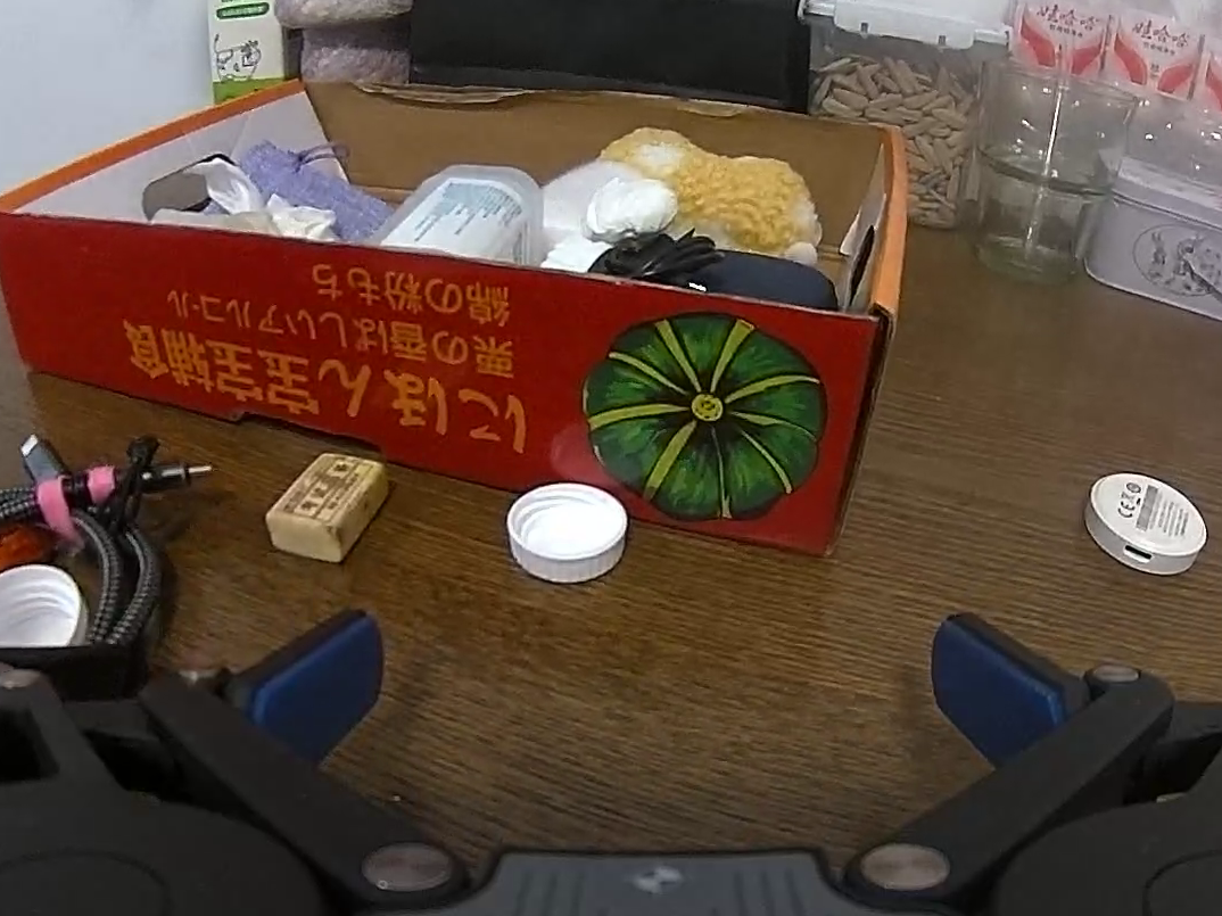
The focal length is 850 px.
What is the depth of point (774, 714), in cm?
17.8
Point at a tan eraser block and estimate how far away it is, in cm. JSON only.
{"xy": [327, 509], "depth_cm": 20.8}
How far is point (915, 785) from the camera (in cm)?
16.1
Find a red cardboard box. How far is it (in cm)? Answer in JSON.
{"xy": [725, 415], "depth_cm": 20.4}
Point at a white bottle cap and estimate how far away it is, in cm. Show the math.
Pixel: (567, 534)
Edges: (508, 533), (625, 533)
Size in pixels = 625 - 508 = 117 px
True size ≈ 3.0 cm
Distance = focal length × true size / size in pixels = 850 × 3.0 / 117 = 21.8 cm
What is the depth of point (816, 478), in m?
0.208
